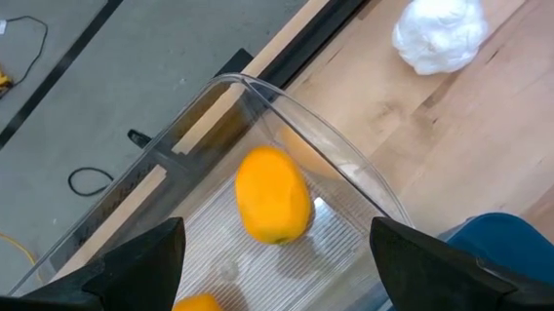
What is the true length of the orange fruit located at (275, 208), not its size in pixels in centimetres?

I'd put the orange fruit located at (275, 208) at 7.2 cm.

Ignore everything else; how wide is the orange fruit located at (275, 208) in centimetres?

It measures about 5.1 cm.

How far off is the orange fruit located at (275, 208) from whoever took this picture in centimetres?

I'd estimate 21.7 cm.

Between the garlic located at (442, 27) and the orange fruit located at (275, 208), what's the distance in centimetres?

About 16.9 cm.

